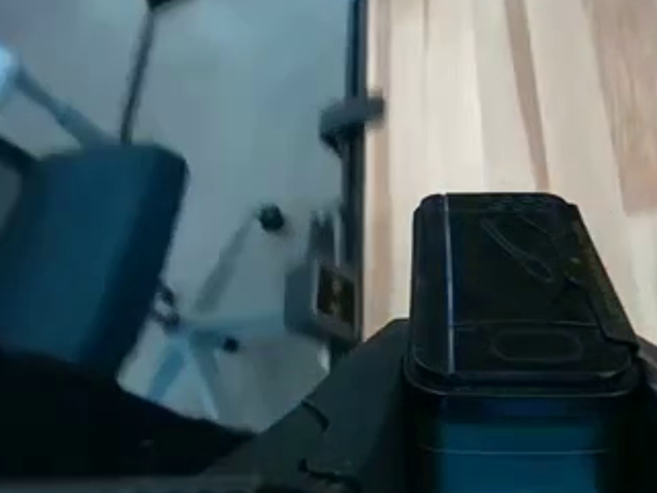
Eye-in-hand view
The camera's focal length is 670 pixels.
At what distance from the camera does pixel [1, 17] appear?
3.49 meters

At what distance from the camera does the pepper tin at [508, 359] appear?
0.08 meters

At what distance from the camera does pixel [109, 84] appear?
2.63 meters

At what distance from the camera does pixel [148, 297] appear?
1.22 meters

